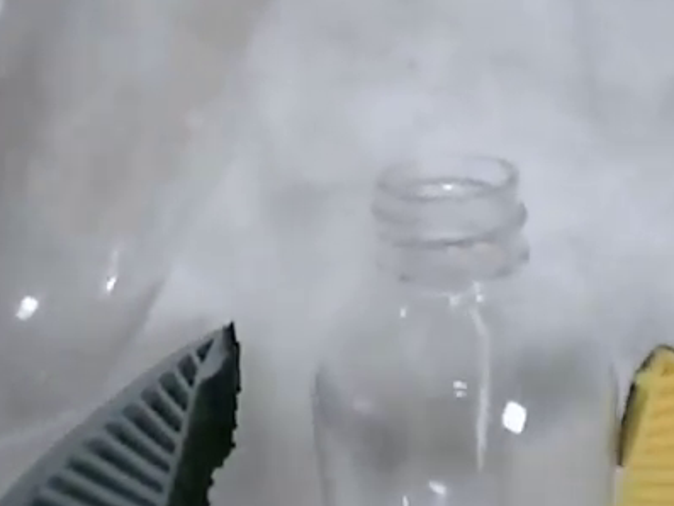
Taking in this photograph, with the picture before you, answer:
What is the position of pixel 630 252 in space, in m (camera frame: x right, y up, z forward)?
(0.047, 0.000, 0.124)

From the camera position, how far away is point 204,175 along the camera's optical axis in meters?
0.12

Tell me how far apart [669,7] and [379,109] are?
4.4 centimetres

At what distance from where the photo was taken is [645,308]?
0.13 metres

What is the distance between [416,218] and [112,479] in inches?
2.36

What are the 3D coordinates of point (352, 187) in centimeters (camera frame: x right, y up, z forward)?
(0.2, 1.0, 12.1)

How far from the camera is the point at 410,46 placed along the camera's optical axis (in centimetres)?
11.4

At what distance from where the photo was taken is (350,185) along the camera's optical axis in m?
0.12

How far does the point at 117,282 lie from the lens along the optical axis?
0.416ft

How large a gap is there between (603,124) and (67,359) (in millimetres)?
96

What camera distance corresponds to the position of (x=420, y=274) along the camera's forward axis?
0.12 meters

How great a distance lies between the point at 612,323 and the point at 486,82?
0.04 metres

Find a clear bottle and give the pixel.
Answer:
(449, 338)

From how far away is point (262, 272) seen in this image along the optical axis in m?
0.13

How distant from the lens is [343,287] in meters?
0.13
